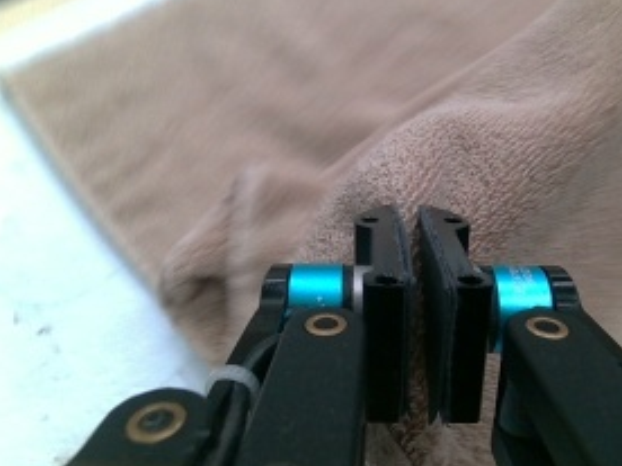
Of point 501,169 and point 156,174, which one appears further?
point 156,174

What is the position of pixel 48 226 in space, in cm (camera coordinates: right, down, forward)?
(-12.1, -0.3, 24.0)

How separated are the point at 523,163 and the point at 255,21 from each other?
0.238m

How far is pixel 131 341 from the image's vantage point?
0.203 metres

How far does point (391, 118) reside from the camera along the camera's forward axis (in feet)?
0.825

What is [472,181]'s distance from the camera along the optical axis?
0.122 meters

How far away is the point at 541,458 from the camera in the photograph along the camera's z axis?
67mm

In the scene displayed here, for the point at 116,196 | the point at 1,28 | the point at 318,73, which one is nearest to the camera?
the point at 116,196

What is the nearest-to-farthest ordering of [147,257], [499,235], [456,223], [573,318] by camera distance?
[573,318]
[456,223]
[499,235]
[147,257]

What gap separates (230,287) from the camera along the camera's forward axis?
201 mm

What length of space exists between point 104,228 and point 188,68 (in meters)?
0.113

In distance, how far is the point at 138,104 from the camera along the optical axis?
28.1 centimetres

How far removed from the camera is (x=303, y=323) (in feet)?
0.236

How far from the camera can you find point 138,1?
34.0cm

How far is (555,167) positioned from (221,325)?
0.136 meters

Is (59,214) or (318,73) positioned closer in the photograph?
(59,214)

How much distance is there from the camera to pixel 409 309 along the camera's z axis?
82 millimetres

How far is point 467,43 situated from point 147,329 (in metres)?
0.231

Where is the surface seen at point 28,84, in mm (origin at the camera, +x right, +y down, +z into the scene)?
(-165, -88, 303)

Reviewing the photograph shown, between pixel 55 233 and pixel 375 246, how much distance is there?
0.642 ft

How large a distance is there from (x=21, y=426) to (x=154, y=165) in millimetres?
126

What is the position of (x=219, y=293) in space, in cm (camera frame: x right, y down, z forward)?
(-3.6, 2.5, 20.4)

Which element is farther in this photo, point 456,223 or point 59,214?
point 59,214
